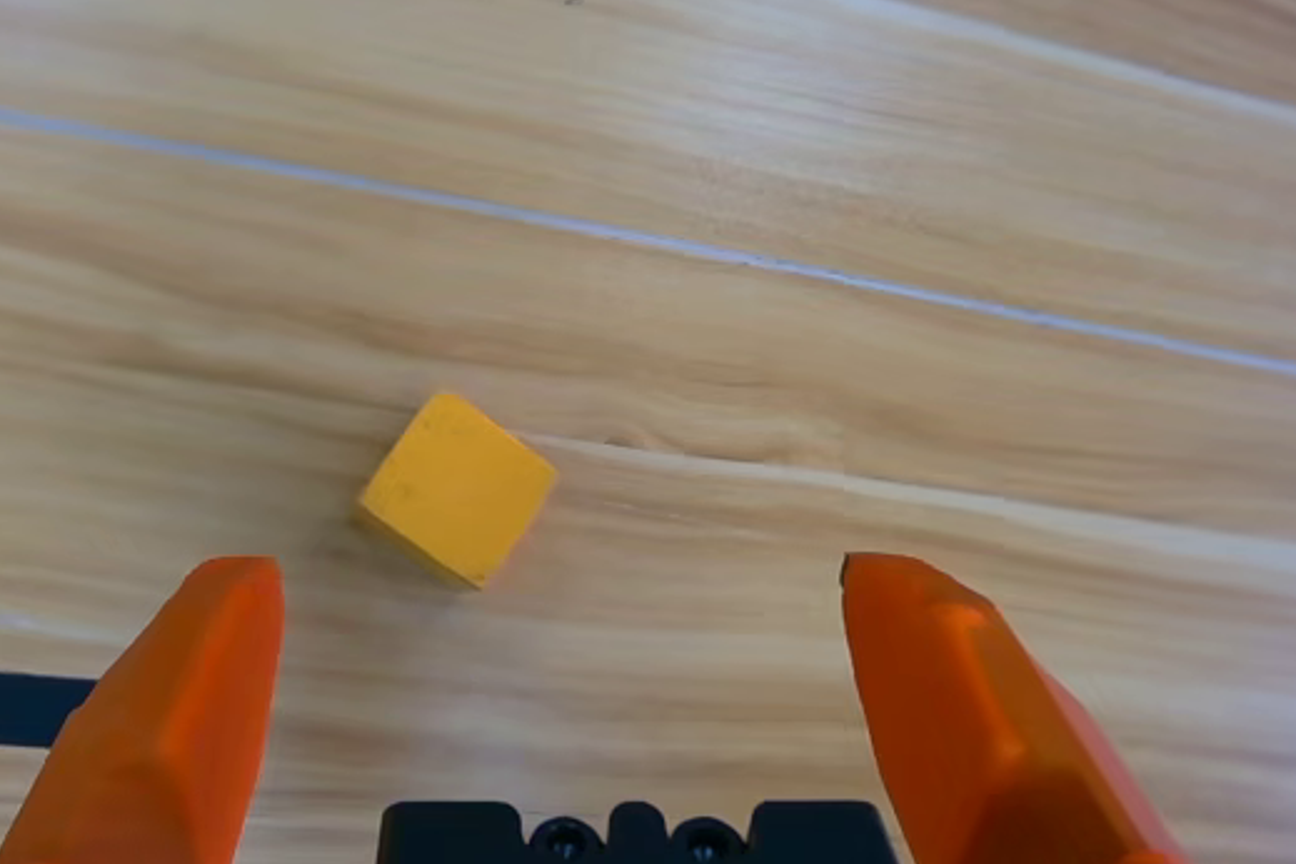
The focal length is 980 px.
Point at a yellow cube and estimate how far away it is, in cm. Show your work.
Location: (455, 495)
Edge pixels: (394, 446), (520, 536)
Apparent size = √((520 − 394)² + (536 − 446)²) = 155 px
Physical size ≈ 4.0 cm
Depth = focal length × physical size / apparent size = 980 × 4.0 / 155 = 25.3 cm
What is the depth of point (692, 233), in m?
0.315
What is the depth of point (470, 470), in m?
0.257
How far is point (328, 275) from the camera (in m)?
0.290
